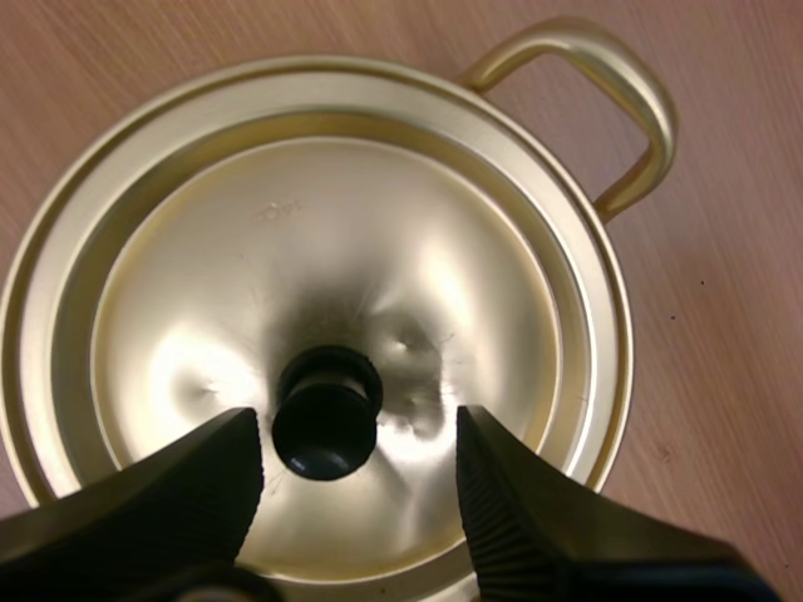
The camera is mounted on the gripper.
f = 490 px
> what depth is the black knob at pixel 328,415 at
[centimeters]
about 10.7 centimeters
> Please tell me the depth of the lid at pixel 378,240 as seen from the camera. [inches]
about 5.2 inches
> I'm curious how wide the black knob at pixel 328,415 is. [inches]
about 0.9 inches
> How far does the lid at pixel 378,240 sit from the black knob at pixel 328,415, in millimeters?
about 50 millimeters
